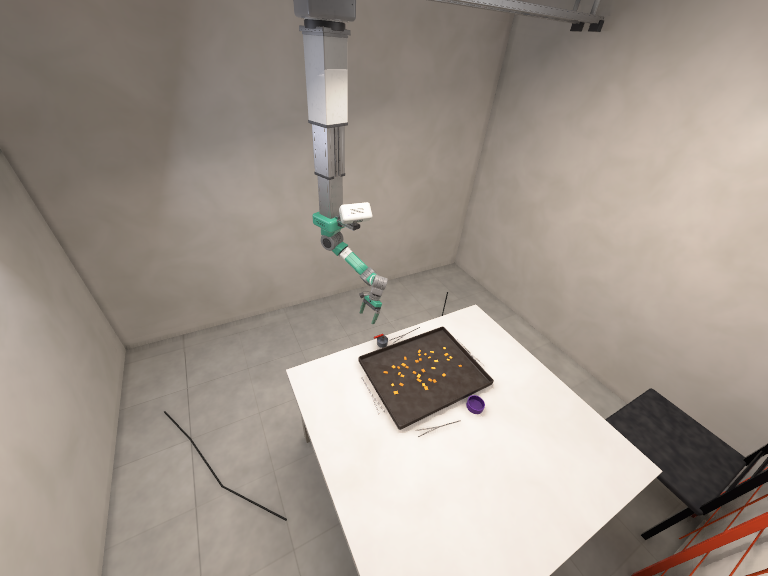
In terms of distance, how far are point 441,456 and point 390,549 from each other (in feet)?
1.375

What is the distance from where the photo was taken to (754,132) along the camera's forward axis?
169.6 centimetres

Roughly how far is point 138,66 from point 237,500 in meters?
2.581

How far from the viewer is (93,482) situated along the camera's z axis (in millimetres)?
1756

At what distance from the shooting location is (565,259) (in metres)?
2.813

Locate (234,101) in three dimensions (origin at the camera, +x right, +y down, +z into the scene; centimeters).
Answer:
(-98.9, -123.4, 211.4)

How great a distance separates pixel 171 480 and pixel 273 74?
267.8 centimetres

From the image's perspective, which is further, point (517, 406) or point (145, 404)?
point (145, 404)

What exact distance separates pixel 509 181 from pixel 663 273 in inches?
58.93

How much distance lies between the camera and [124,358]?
2.645 m

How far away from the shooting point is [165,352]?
2.732 m

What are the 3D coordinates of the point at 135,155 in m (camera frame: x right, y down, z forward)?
(-1.578, -0.841, 2.028)

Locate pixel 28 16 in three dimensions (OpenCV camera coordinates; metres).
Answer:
(-1.716, -1.311, 1.543)

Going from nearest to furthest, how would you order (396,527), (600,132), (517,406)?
(396,527) → (517,406) → (600,132)

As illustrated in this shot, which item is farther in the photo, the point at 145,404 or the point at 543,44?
the point at 543,44

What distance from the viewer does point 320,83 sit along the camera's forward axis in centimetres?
154.7

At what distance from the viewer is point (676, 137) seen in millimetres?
1974

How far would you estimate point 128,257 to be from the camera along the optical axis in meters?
2.337

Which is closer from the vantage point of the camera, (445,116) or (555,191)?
(555,191)

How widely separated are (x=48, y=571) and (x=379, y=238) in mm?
2963

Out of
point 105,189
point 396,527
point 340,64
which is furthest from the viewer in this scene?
point 105,189

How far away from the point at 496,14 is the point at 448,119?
82.7 cm

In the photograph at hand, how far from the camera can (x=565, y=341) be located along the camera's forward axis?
118.58 inches
